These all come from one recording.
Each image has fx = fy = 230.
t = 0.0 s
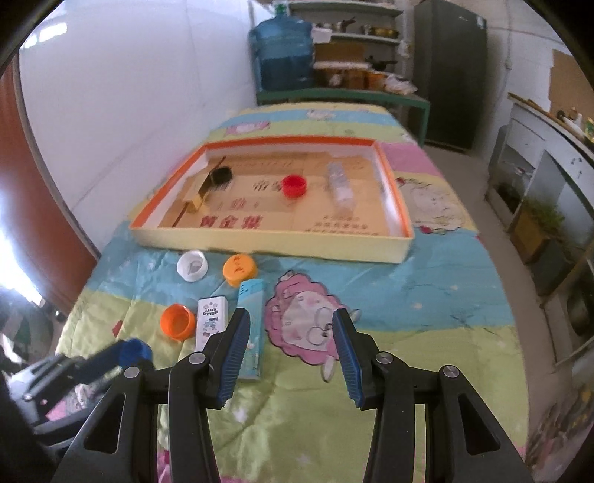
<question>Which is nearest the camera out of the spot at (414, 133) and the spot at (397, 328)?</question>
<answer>the spot at (397, 328)</answer>
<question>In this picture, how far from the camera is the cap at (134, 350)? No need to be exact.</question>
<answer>13 centimeters</answer>
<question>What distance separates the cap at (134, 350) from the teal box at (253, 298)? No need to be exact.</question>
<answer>11 centimeters</answer>
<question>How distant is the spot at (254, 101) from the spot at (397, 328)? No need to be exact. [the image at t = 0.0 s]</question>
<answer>102 centimeters</answer>
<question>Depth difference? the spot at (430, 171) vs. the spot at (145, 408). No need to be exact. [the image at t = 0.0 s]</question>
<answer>26 centimeters</answer>
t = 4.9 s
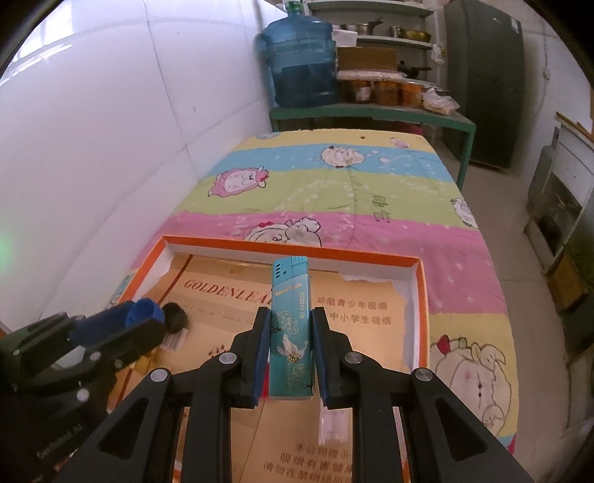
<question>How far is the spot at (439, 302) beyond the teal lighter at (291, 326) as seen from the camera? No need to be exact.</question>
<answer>7 centimeters</answer>
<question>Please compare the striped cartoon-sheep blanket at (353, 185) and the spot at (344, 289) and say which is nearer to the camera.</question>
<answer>the spot at (344, 289)</answer>
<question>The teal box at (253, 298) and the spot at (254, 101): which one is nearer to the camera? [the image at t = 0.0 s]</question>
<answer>the teal box at (253, 298)</answer>
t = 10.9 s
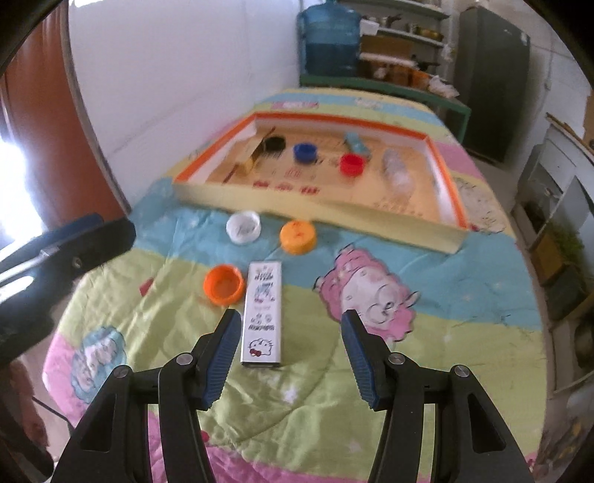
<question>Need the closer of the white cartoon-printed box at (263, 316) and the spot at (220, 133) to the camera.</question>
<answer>the white cartoon-printed box at (263, 316)</answer>
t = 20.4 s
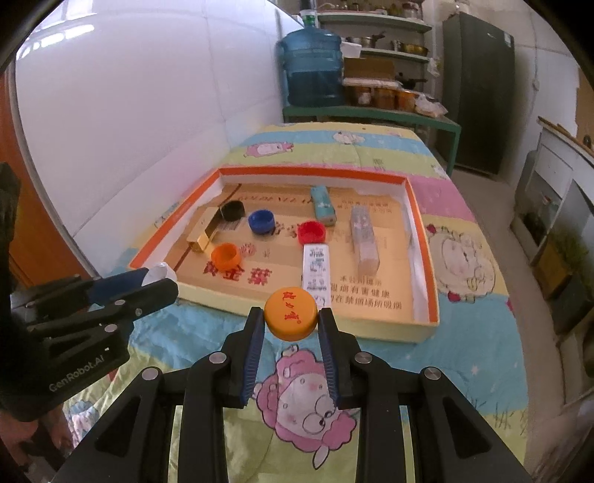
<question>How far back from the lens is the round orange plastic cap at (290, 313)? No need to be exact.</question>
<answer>12 centimeters</answer>
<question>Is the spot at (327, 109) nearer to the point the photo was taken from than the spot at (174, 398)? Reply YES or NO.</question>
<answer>NO</answer>
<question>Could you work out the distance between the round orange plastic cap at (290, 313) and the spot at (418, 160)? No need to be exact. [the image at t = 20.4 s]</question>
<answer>46 centimeters</answer>
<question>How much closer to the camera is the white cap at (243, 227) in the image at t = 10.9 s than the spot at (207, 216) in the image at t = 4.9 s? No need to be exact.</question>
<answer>13 centimeters</answer>
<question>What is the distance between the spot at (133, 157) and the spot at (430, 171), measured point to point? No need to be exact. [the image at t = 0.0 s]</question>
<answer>50 centimeters</answer>
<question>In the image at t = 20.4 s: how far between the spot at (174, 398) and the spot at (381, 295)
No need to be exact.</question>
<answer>18 centimeters</answer>
